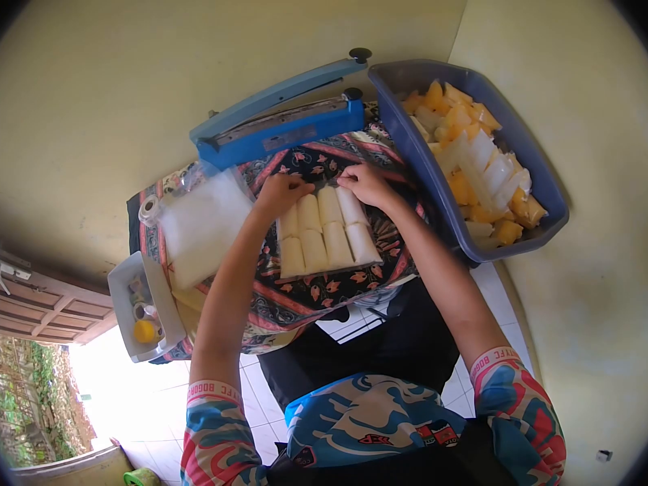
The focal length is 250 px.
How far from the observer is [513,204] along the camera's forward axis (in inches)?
18.14

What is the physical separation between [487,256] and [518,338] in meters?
0.716

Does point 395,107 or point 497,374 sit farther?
point 395,107

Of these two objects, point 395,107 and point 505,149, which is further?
point 505,149

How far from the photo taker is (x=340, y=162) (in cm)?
55.0

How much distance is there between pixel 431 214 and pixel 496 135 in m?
0.333

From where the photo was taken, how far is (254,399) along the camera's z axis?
0.997m

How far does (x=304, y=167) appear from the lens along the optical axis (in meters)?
0.539

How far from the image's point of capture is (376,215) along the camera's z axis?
1.648 feet

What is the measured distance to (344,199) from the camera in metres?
0.483

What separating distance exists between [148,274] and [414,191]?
57.7cm

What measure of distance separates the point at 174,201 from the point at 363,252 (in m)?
0.440

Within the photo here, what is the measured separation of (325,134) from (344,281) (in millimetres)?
345

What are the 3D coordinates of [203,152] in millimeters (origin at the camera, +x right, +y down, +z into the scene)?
(-262, -200, 474)

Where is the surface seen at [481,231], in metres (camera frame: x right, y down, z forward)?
(0.313, -0.024, 0.423)

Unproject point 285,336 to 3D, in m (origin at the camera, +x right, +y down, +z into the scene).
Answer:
(-0.090, 0.217, 0.546)

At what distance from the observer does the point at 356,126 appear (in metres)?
0.558

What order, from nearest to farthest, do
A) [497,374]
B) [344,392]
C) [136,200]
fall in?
[497,374], [344,392], [136,200]

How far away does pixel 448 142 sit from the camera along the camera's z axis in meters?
0.493

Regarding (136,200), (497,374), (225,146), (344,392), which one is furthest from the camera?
(136,200)

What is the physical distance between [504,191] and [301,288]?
46.5cm

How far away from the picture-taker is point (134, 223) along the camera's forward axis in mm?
513

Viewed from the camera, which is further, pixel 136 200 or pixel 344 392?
pixel 136 200
